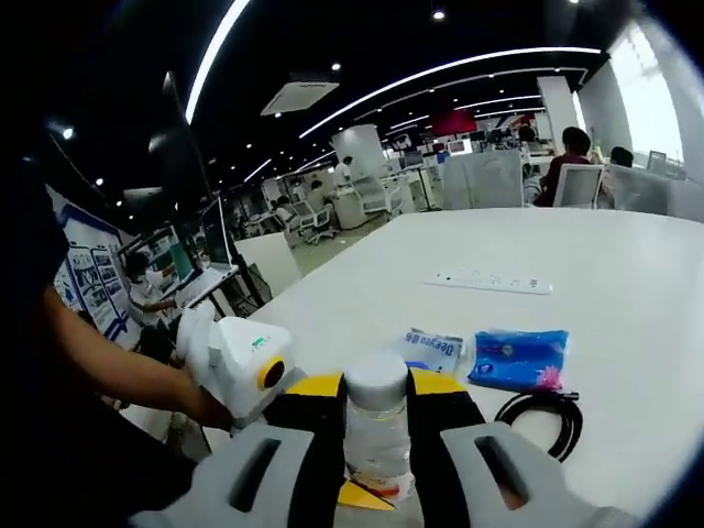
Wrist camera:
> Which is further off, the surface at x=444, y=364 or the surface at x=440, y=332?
the surface at x=440, y=332
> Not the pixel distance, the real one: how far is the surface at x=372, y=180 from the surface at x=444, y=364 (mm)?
3190 millimeters
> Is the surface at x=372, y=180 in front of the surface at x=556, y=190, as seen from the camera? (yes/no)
no
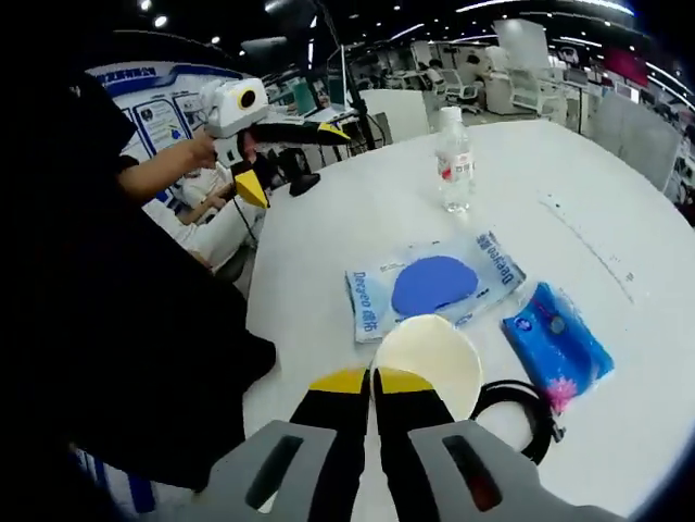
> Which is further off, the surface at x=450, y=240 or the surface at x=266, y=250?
the surface at x=266, y=250
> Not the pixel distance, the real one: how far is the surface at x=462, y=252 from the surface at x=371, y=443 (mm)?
271 millimeters
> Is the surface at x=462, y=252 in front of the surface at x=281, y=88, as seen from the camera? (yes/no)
yes
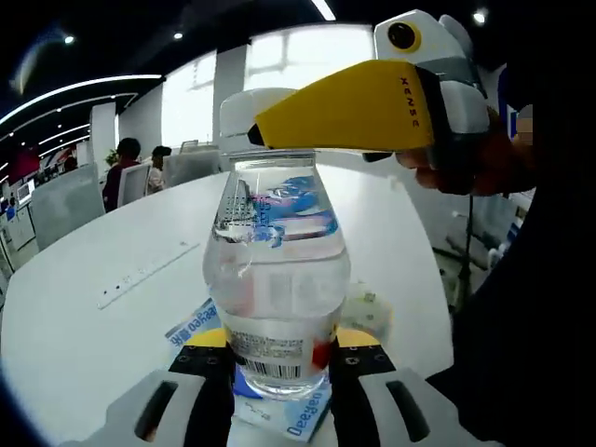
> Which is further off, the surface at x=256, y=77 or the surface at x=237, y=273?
the surface at x=256, y=77
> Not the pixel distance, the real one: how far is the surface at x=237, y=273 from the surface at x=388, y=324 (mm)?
291 millimeters
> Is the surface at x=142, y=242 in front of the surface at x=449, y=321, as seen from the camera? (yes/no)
no
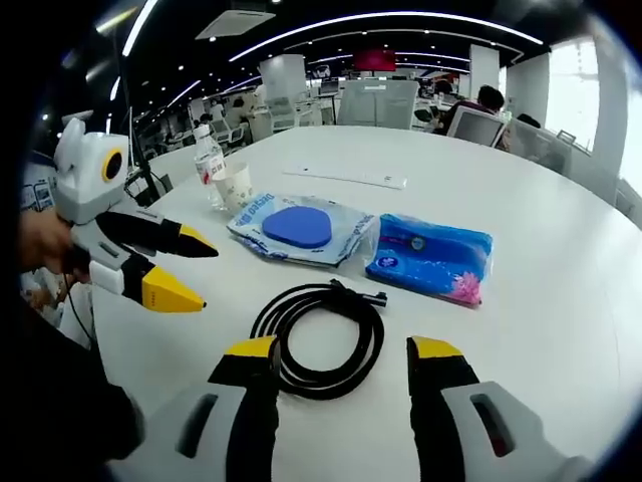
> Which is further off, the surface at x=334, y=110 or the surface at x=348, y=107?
the surface at x=334, y=110
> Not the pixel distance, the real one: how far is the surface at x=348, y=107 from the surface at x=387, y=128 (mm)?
295 millimeters
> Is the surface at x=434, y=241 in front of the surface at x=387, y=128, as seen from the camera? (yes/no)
yes
